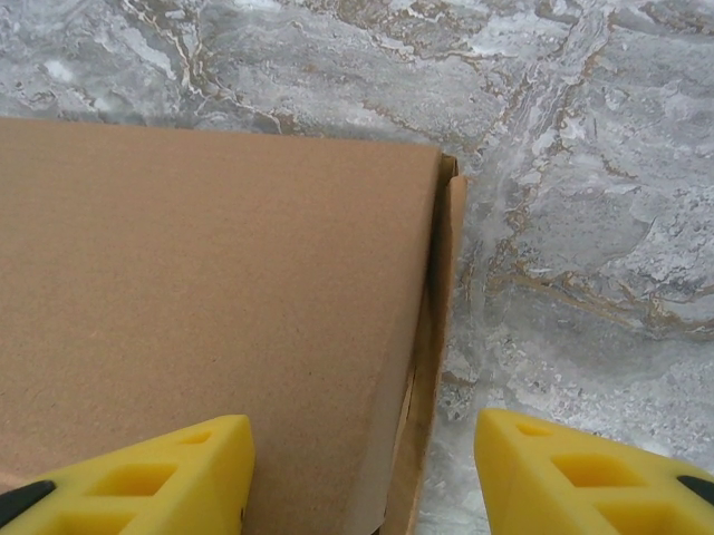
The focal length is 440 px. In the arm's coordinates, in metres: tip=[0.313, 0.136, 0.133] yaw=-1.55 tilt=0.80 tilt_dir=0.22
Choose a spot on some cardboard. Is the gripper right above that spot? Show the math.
Cardboard: pixel (194, 278)
Where the gripper would land: (378, 430)
Offset right in the picture ≈ -0.061 m
Offset up in the picture ≈ 0.048 m
Picture right, in the arm's axes = (cos(yaw), sin(yaw)) = (cos(-1.55), sin(-1.55)) = (0.021, -1.000)
Picture up, in the arm's axes = (-sin(yaw), cos(yaw)) = (1.000, 0.021)
Move = offset right × picture right + offset up × picture up = -0.061 × (0.021, -1.000) + 0.048 × (1.000, 0.021) = (0.047, 0.062) m
New position = tip + move = (0.313, 0.136) + (0.047, 0.062) = (0.360, 0.198) m
Length of the move = √(0.047² + 0.062²) = 0.078 m
Lined up (within 0.02 m)? 0.078 ≥ 0.02, so no
